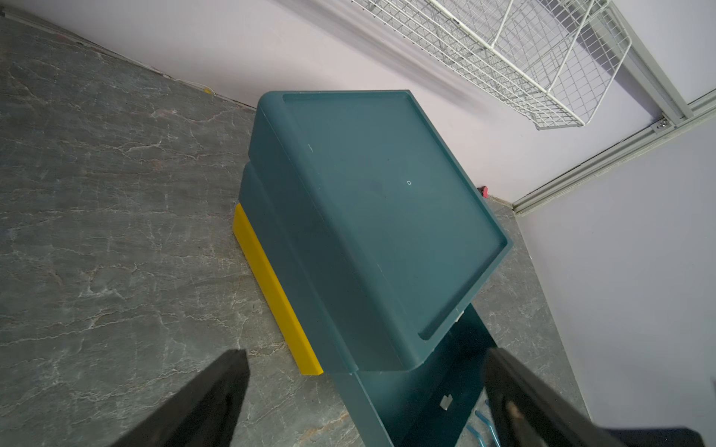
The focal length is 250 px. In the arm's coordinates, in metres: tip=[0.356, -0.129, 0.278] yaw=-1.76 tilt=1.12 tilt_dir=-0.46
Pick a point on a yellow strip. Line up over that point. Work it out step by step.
Yellow strip: at (304, 356)
Spot straight below the gripper: (247, 385)
Offset right in the image ≈ 0.044 m
Offset up in the image ≈ 0.025 m
Image right, in the arm's axes = (cos(yaw), sin(yaw)) = (cos(-1.76), sin(-1.76)) = (-0.188, -0.982)
Image up, in the arm's axes = (-sin(yaw), cos(yaw)) = (0.982, -0.188)
Move = offset right × image right + offset up × image up = 0.044 × (-0.188, -0.982) + 0.025 × (0.982, -0.188) = (0.016, -0.048) m
Goal = tip + move = (0.356, -0.129) + (0.016, -0.048) = (0.372, -0.177) m
Length of the move = √(0.016² + (-0.048)²) = 0.051 m
Lined up already (within 0.02 m)? 0.051 ≥ 0.02, so no
